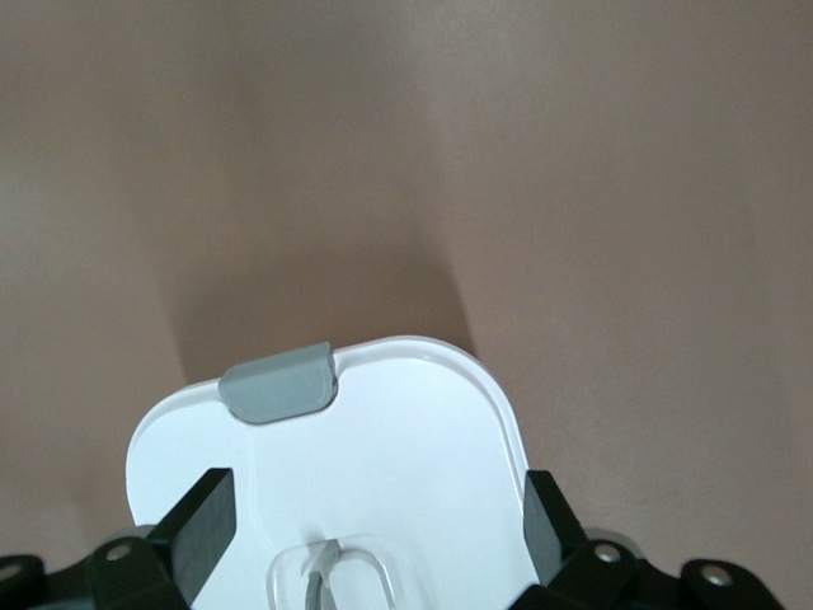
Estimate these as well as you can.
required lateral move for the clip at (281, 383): Left
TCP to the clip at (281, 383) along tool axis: 10.0 cm
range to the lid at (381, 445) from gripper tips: 10.3 cm
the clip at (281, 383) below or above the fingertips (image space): Above
